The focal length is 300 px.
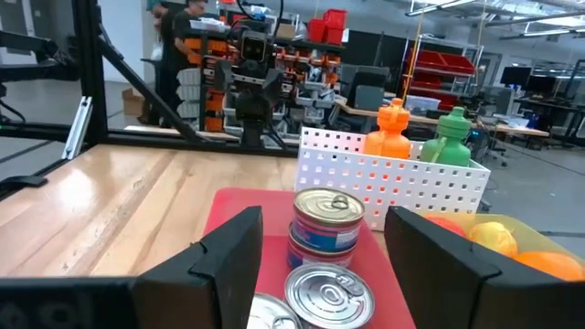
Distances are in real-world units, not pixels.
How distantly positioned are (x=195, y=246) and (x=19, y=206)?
505 mm

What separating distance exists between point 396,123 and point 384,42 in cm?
460.3

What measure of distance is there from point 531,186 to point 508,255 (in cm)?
380.4

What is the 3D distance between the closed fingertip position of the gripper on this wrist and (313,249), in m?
0.226

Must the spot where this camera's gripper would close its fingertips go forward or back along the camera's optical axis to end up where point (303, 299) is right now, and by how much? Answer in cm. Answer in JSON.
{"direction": "forward", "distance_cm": 16.2}

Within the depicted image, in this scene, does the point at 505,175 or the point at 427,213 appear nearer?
the point at 427,213

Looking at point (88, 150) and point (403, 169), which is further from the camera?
point (88, 150)

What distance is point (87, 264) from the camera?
328 millimetres

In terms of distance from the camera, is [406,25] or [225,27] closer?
[225,27]

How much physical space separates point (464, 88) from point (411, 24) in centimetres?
146.6

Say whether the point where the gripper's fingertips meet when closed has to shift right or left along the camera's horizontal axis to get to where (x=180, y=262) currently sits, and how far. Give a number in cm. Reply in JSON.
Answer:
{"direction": "left", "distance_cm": 3.5}

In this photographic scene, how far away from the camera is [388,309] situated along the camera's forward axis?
0.320 m

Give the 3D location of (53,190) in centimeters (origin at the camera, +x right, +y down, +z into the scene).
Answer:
(-38.5, 4.0, 47.0)

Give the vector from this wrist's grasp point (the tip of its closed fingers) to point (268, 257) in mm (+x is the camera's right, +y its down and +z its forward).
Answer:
(-44, 99, 272)

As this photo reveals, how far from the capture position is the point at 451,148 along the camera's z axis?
1.430ft

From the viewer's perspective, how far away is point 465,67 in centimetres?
408.1

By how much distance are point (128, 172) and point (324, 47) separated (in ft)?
6.382

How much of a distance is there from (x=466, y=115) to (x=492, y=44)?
333.0 cm

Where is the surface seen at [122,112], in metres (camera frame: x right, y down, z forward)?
(-2.281, -0.701, 3.909)

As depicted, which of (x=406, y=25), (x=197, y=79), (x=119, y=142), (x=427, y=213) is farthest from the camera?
(x=406, y=25)

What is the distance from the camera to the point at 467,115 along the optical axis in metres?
2.495

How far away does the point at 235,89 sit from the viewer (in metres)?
0.568

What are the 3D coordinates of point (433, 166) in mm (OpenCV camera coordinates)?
(198, 2, 418)

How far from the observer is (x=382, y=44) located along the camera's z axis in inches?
176.48

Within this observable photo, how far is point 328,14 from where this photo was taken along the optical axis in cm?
213.2

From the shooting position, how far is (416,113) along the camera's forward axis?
97.89 inches

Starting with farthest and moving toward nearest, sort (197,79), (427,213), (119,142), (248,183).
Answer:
(197,79)
(119,142)
(248,183)
(427,213)
